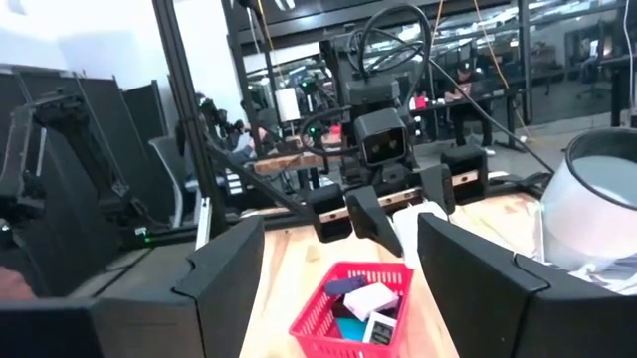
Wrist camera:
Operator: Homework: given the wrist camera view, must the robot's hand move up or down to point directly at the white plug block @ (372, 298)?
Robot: down
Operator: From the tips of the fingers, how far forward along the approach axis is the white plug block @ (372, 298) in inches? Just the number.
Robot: 8.4
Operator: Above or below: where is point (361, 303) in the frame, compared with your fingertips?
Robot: below
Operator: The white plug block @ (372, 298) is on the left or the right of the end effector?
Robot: right
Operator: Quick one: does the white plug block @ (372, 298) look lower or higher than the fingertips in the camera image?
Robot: lower
